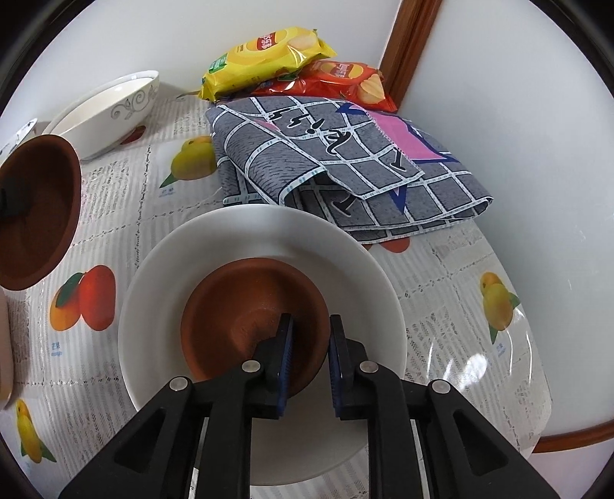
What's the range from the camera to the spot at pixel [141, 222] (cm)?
about 15.6 cm

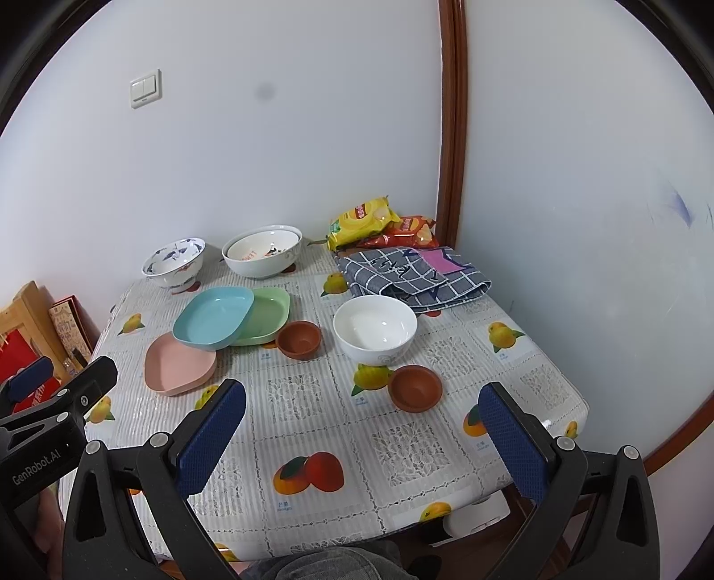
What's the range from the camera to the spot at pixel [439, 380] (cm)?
about 34.5 cm

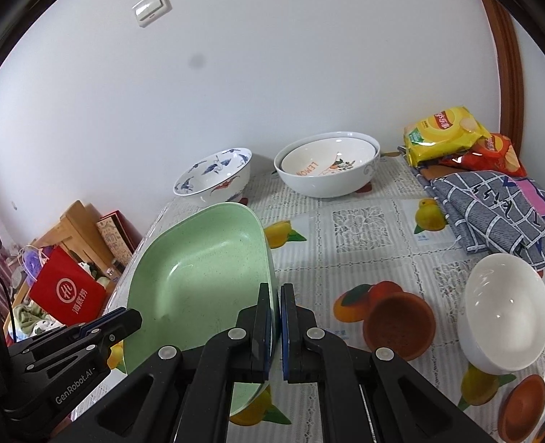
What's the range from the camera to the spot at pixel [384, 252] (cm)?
about 25.7 cm

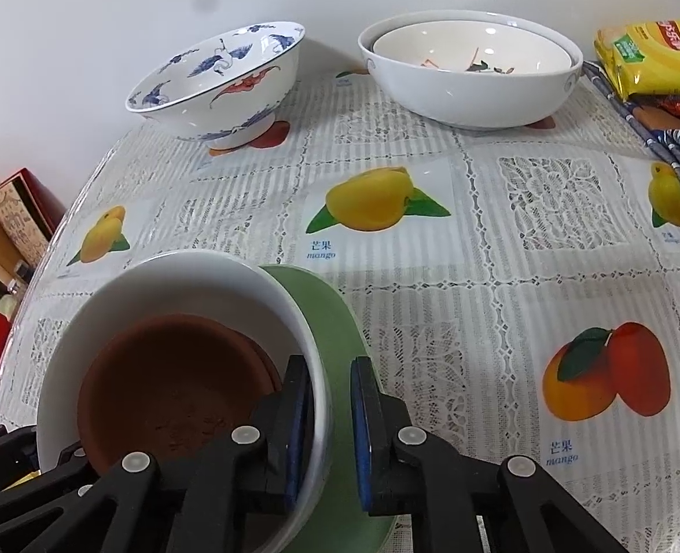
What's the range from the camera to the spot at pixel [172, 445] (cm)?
about 11.2 cm

